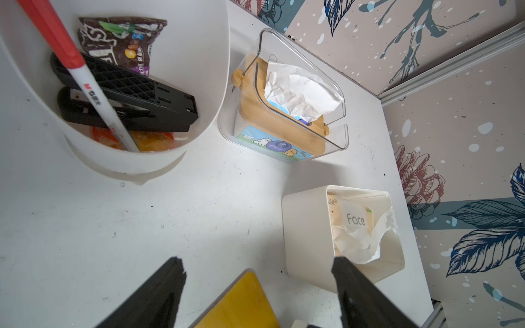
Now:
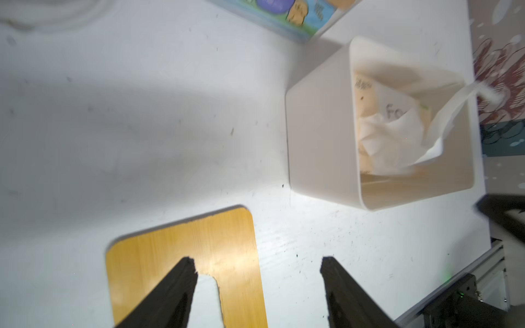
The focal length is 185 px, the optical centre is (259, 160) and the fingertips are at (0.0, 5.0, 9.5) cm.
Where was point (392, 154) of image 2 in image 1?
[353, 252]
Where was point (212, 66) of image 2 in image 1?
[237, 185]
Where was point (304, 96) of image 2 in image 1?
[297, 207]
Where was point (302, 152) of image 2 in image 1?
[296, 246]
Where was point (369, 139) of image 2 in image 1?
[339, 240]
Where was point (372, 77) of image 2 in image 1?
[336, 195]
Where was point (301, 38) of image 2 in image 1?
[291, 160]
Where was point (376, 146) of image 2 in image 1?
[344, 245]
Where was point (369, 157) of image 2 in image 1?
[340, 252]
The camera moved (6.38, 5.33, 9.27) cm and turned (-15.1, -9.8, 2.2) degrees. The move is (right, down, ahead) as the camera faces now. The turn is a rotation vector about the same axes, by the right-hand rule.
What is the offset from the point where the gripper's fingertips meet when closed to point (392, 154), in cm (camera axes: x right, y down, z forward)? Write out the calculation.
In image 1: (353, 252)
Lens distortion: small, but non-square pixels can throw off triangulation
Depth by eye ≈ 16.7 cm
Right of the camera = (x - centre x) · depth / focal length = (392 - 259) · 16.7 / 185 = 12.0 cm
Down from the camera = (y - centre y) · depth / focal length = (154 - 160) · 16.7 / 185 = -0.5 cm
Offset = (right, down, depth) - fingertips = (12.0, -0.5, 16.7) - (0.0, 5.0, 9.5) = (12.0, -5.5, 7.2) cm
Would the fingertips close on that exact spot? no
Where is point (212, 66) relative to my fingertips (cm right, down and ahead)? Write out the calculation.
In image 1: (237, 185)
Lens distortion: small, but non-square pixels can throw off triangulation
Depth by eye ≈ 19.2 cm
Right of the camera ≈ -4.9 cm
Down from the camera ≈ -9.2 cm
Offset = (right, down, depth) - fingertips = (-4.9, -9.2, 19.2) - (0.0, 5.0, 9.5) = (-4.9, -14.2, 9.7) cm
Would the fingertips close on that exact spot? no
